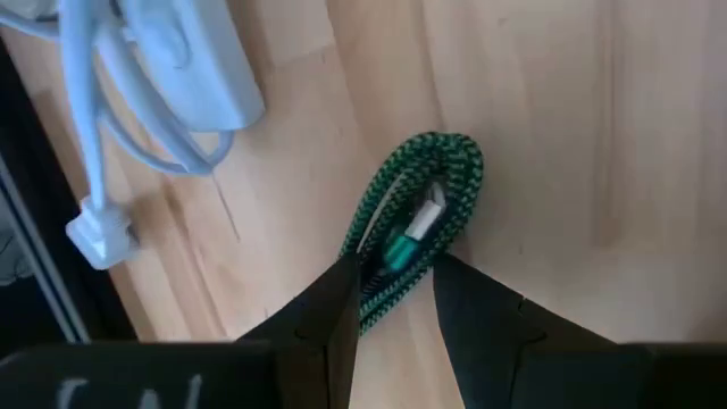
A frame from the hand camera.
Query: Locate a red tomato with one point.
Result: I don't see a red tomato.
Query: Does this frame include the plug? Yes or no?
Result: yes
